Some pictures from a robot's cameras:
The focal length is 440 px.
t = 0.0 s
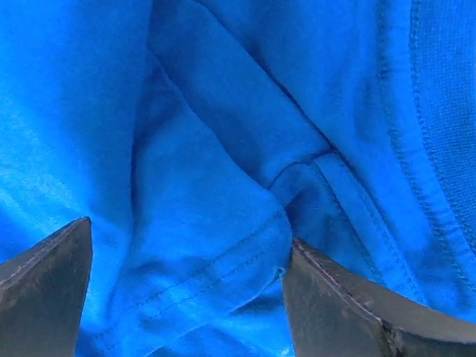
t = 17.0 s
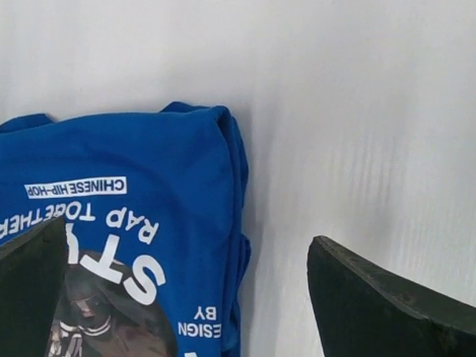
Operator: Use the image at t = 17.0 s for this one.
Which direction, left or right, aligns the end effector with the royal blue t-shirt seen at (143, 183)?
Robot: left
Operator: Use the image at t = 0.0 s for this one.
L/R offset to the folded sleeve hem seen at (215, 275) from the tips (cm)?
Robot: 1.2 centimeters right
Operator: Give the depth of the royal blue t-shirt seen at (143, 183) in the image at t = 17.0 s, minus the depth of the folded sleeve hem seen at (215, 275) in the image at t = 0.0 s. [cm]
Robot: 13.2 centimeters
